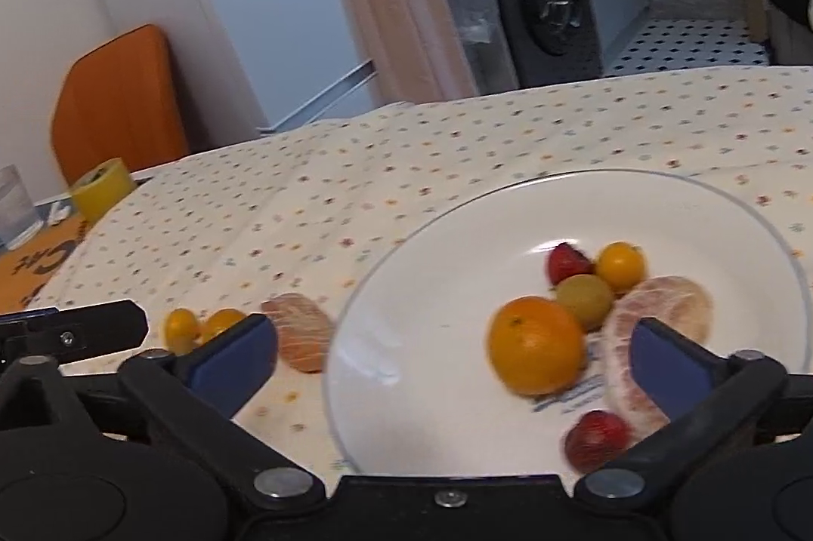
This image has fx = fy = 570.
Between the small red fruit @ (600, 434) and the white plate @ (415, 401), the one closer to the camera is the small red fruit.
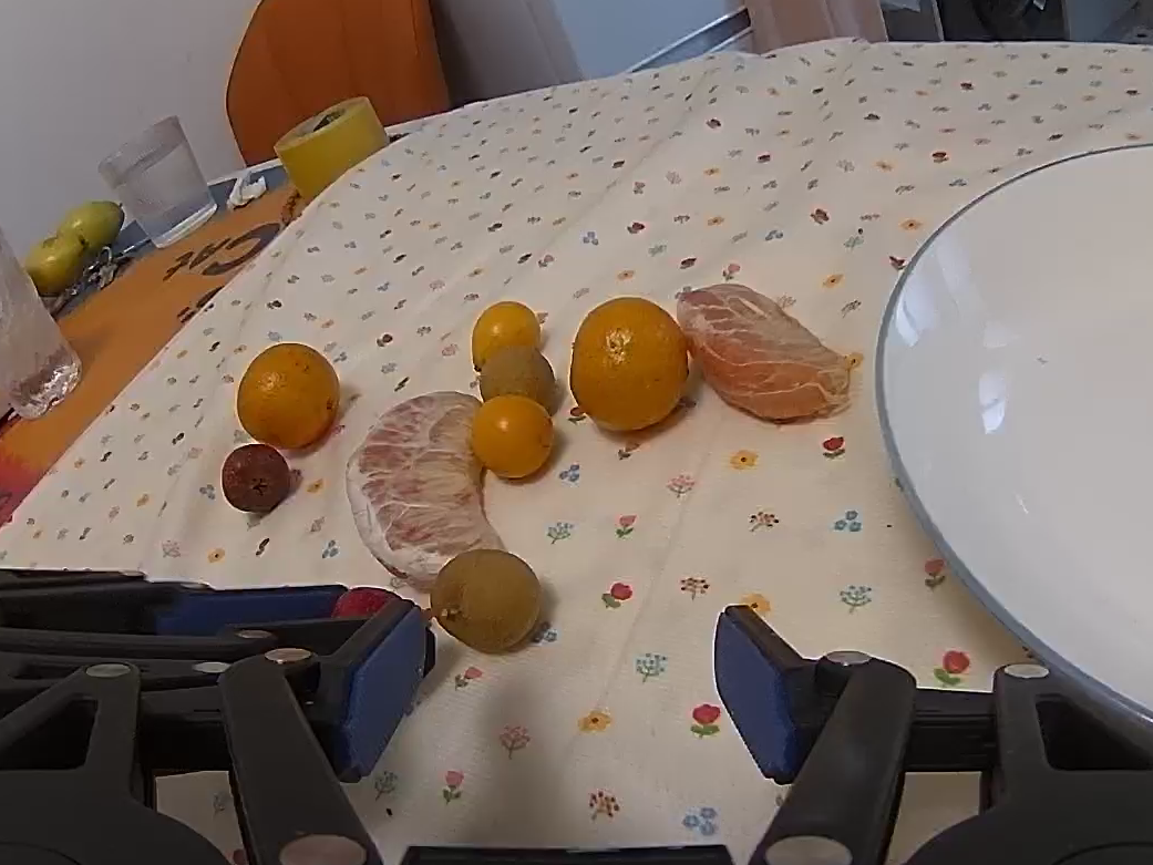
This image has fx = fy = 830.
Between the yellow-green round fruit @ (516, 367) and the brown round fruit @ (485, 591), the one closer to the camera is the brown round fruit.
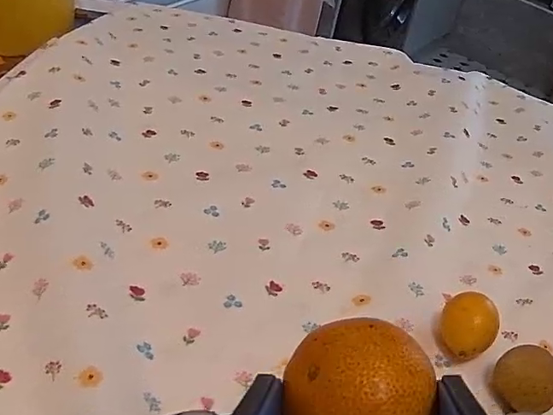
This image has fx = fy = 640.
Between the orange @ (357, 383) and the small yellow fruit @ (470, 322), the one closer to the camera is the orange.
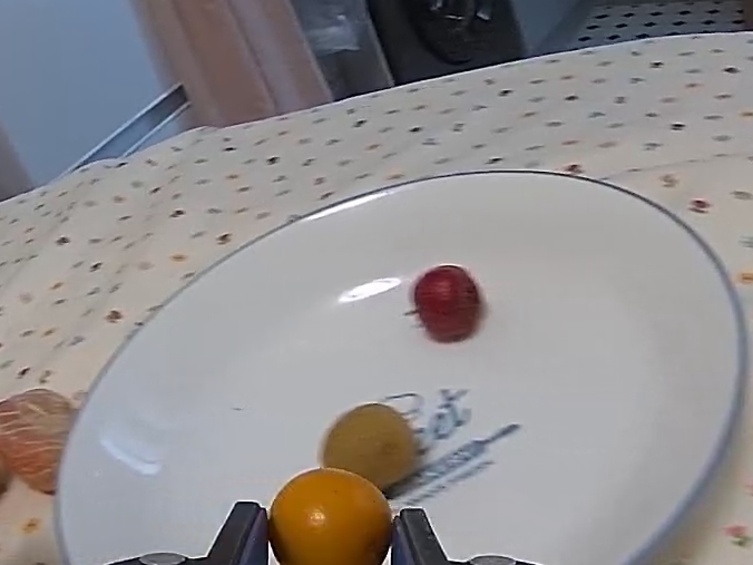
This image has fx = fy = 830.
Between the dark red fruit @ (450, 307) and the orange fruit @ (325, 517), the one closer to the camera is the orange fruit.
